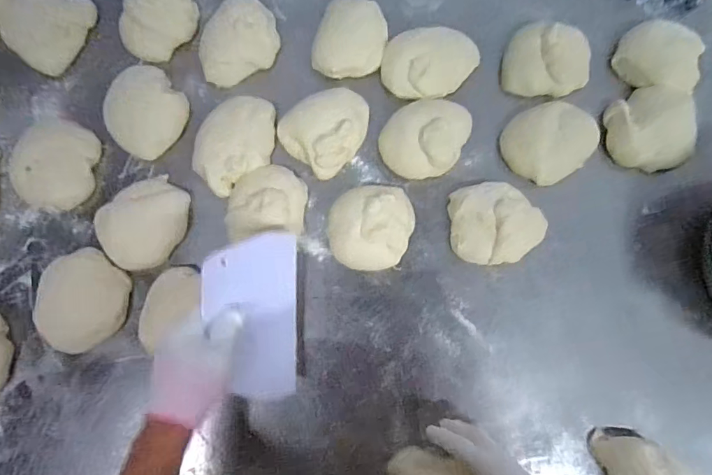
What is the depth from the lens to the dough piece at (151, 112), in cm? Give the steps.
Opposite edges: (114, 79), (173, 144)
Physical size across the line of sight ≈ 11.8 cm
Size in pixels = √((173 - 114)² + (144 - 79)²) = 88 px
Focal length ≈ 440 px
Depth = focal length × physical size / size in pixels = 440 × 11.8 / 88 = 59.0 cm
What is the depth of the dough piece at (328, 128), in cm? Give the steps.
Opposite edges: (295, 158), (362, 97)
Physical size across the line of sight ≈ 12.4 cm
Size in pixels = √((362 - 295)² + (158 - 97)²) = 91 px
Depth = focal length × physical size / size in pixels = 440 × 12.4 / 91 = 60.0 cm
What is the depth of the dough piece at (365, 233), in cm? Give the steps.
Opposite edges: (326, 226), (415, 226)
Physical size across the line of sight ≈ 11.6 cm
Size in pixels = 415 - 326 = 89 px
Depth = focal length × physical size / size in pixels = 440 × 11.6 / 89 = 57.3 cm
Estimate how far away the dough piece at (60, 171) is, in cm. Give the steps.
Opposite edges: (8, 160), (100, 160)
Physical size across the line of sight ≈ 12.0 cm
Size in pixels = 100 - 8 = 92 px
Depth = focal length × physical size / size in pixels = 440 × 12.0 / 92 = 57.4 cm
